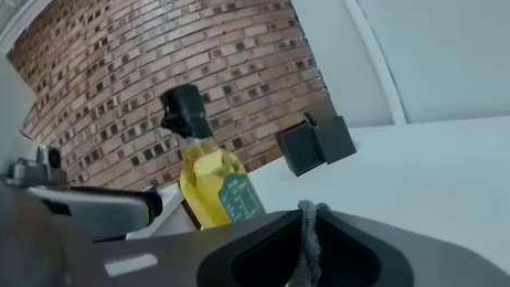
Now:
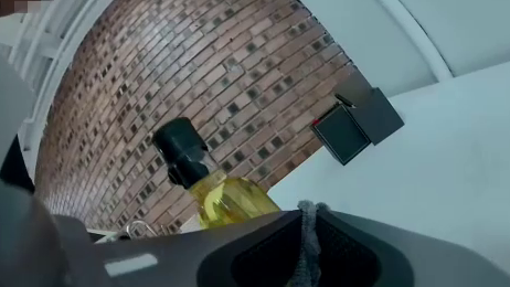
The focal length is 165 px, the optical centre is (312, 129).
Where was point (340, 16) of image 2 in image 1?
[328, 45]
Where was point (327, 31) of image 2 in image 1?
[313, 55]
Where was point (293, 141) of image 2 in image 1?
[253, 146]
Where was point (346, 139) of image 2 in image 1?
[304, 154]
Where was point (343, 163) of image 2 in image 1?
[297, 175]
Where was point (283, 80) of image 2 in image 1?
[260, 86]
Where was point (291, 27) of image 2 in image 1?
[283, 40]
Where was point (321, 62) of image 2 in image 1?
[300, 80]
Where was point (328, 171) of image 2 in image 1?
[282, 180]
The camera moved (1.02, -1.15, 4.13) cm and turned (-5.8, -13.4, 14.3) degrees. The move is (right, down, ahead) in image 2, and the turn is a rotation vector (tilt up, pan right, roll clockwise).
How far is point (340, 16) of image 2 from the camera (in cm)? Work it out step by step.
Match in image 1: (328, 45)
Lens distortion: too large to triangulate
Depth: about 55.1 cm
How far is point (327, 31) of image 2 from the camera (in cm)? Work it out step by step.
Match in image 1: (313, 55)
Lens distortion: too large to triangulate
Depth: about 71.1 cm
